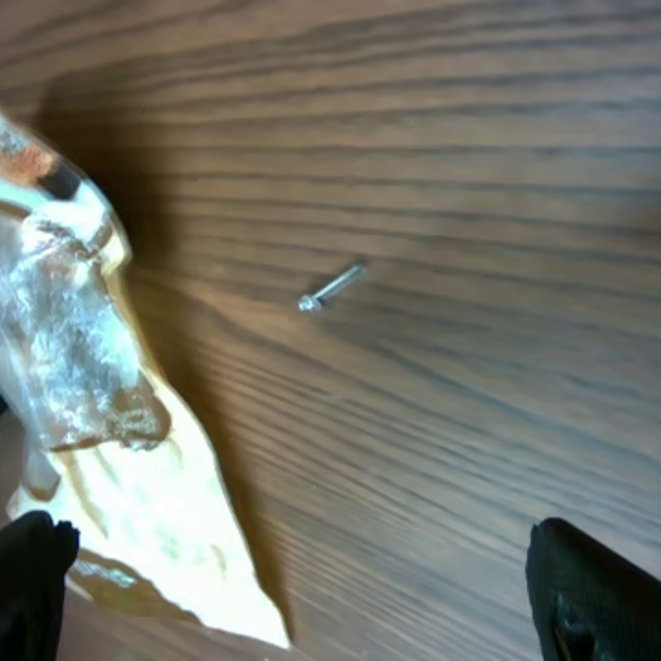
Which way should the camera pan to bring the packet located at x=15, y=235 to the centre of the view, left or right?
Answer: left
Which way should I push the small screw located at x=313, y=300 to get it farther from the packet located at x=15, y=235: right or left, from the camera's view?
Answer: right
